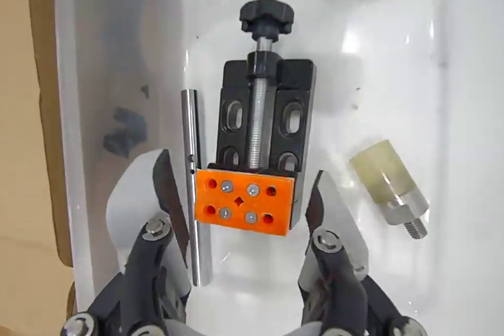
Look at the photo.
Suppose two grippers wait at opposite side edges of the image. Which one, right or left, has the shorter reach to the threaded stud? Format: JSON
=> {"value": "right"}
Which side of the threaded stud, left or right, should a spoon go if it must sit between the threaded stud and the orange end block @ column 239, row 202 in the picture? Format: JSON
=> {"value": "left"}
